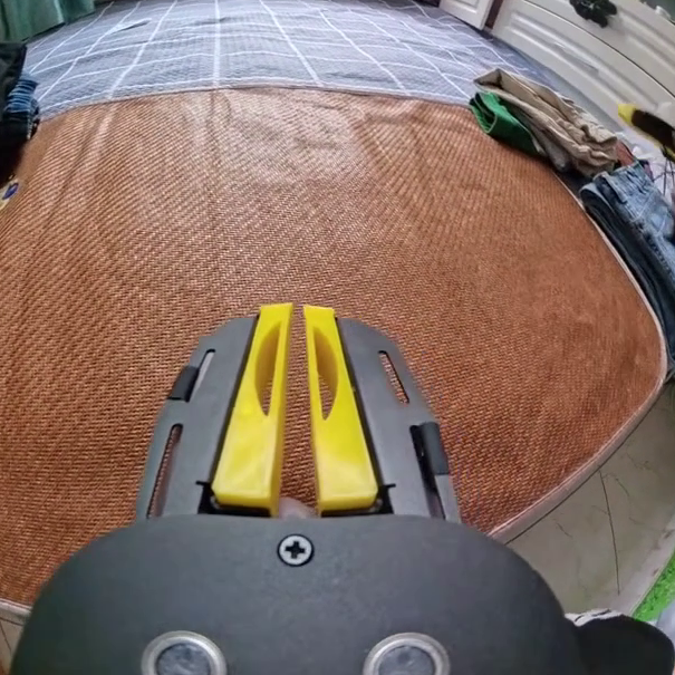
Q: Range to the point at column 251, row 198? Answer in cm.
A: 59.7 centimetres
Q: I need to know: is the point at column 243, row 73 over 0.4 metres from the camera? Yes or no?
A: Yes
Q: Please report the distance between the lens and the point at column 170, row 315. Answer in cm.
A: 45.0 centimetres
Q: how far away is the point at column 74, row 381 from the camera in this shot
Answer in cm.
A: 36.4 centimetres
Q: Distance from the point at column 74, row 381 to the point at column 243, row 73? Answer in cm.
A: 114.6 centimetres
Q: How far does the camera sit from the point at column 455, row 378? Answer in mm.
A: 526 millimetres
